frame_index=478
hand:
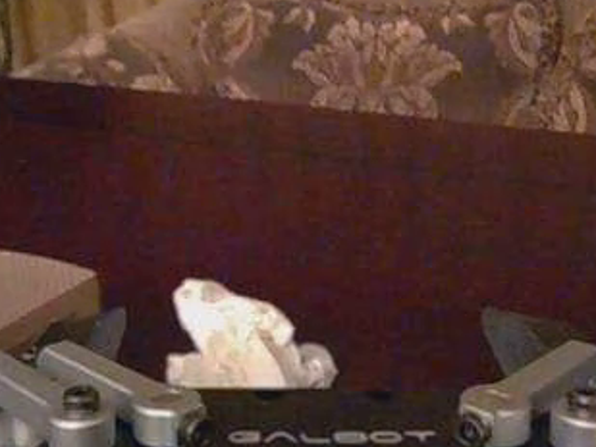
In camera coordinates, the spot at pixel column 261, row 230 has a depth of 38cm.
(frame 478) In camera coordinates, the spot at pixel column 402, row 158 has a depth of 43cm.
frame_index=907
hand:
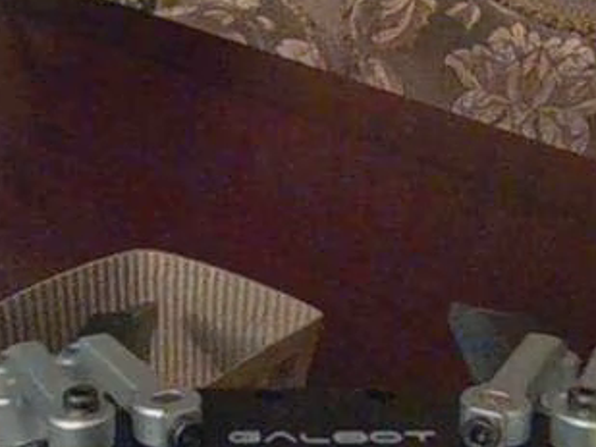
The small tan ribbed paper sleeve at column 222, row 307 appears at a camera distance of 23cm.
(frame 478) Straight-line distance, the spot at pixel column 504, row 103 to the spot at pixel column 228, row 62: 54cm.
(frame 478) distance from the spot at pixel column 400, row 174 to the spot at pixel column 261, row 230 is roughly 9cm
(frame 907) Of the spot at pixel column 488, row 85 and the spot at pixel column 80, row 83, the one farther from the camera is the spot at pixel column 488, row 85.
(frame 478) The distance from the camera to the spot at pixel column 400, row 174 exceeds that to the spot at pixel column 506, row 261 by 8cm.
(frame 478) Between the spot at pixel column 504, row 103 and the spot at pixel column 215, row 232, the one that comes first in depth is the spot at pixel column 215, row 232.
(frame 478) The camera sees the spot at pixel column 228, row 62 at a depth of 149cm.
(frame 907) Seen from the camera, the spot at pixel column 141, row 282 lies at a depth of 23cm.
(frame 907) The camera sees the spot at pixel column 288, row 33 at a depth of 136cm.
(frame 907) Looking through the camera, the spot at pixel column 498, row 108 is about 136cm away.
